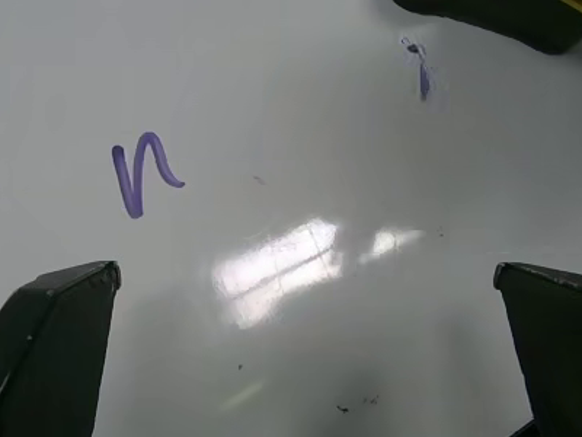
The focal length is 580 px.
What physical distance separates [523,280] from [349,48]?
100mm

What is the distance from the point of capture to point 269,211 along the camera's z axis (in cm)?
14.9

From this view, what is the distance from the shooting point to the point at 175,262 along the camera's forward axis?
5.42 inches

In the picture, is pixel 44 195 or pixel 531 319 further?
pixel 44 195

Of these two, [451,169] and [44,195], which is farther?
[451,169]

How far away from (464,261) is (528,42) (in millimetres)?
86

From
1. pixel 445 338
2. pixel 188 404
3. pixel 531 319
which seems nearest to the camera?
pixel 531 319

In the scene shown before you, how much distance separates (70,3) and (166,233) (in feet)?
0.237

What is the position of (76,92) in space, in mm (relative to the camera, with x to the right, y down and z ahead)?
(-56, -33, 148)

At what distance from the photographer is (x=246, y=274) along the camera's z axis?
141 mm

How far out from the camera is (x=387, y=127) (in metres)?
0.168

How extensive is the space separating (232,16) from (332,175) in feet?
0.186

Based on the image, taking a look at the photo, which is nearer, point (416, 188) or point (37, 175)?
point (37, 175)

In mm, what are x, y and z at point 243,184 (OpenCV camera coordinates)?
(-12, -9, 150)

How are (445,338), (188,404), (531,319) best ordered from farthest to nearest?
1. (445,338)
2. (188,404)
3. (531,319)

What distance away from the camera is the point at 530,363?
9.6 centimetres

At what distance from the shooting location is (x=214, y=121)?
0.508ft

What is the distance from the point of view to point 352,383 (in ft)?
0.450

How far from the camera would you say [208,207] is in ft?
0.476

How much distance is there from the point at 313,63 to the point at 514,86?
2.63 inches

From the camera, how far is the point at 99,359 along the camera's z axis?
0.093 metres

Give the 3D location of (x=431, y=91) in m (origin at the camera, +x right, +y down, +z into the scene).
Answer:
(0.042, -0.039, 0.178)

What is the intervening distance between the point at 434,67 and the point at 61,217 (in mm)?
119
